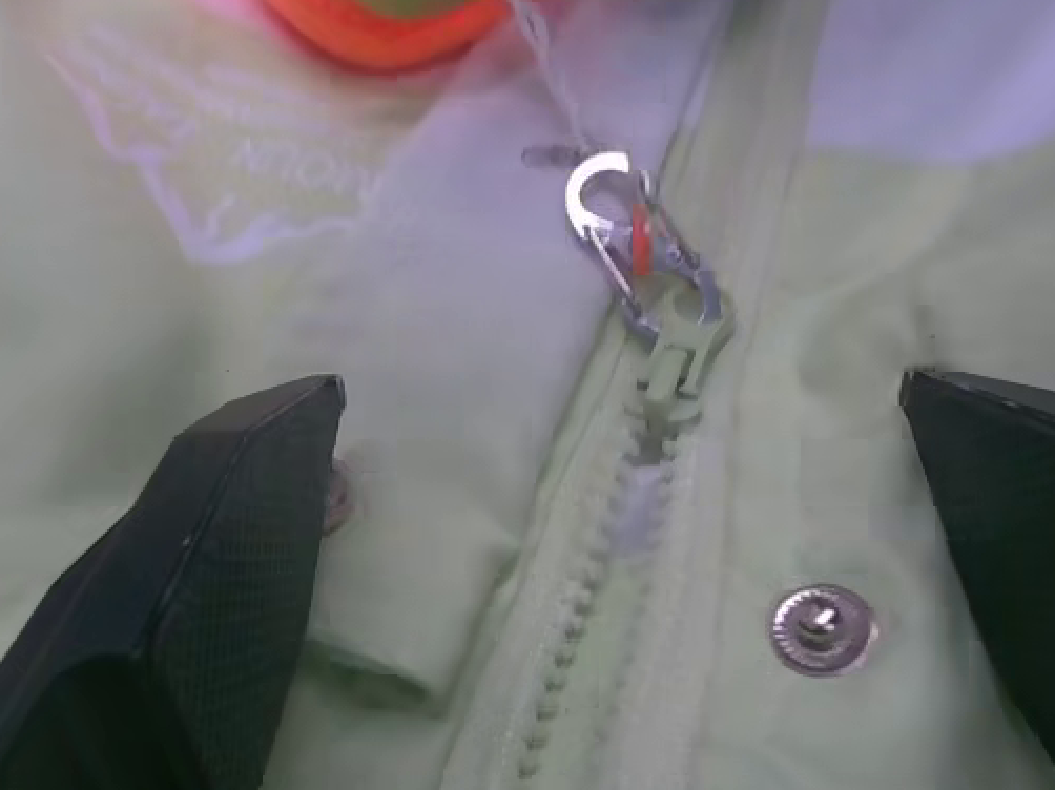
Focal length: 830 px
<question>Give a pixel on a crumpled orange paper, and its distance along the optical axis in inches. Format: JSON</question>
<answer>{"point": null, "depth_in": null}</answer>
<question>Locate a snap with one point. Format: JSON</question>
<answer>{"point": [824, 625]}</answer>
